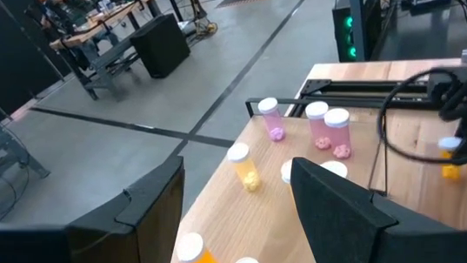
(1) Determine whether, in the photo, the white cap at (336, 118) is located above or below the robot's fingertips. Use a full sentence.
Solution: In the photo, the white cap at (336, 118) is above the robot's fingertips.
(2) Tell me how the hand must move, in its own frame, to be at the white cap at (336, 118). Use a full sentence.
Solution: The hand-frame displacement from the fingertips to the white cap at (336, 118) is 122 millimeters right, 48 millimeters down and 202 millimeters forward.
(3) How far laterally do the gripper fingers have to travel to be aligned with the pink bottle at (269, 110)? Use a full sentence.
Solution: Lining my fingers up with the pink bottle at (269, 110) takes a sideways move of 58 millimeters right.
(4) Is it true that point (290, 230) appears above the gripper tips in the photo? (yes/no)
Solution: No.
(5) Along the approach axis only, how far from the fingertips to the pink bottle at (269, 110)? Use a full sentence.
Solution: The remaining forward travel before the fingers are even with the pink bottle at (269, 110) is 266 millimeters.
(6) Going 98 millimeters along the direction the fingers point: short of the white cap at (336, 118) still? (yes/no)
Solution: Yes.
